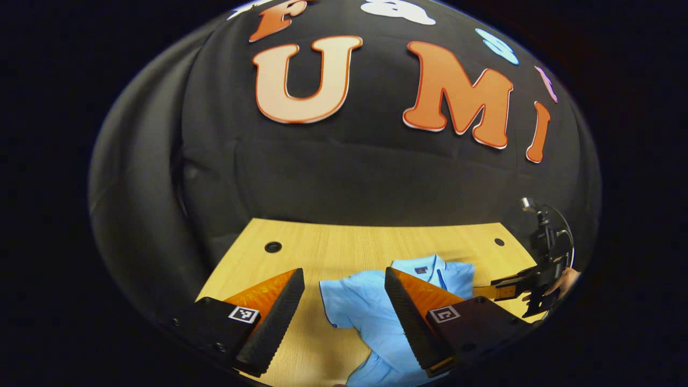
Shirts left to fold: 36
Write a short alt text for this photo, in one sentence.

A gripper reaches towards a garment on a wooden table in front of a dark backdrop with big letters.

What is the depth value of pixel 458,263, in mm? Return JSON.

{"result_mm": 385}

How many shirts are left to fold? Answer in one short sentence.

There are 36 shirts left to fold.

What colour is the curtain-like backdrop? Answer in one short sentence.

The backdrop is black.

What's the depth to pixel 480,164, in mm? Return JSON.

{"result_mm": 399}

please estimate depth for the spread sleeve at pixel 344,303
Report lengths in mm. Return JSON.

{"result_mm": 302}

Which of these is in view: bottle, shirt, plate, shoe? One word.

Shirt

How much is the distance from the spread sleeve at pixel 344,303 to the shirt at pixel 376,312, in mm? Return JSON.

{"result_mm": 72}

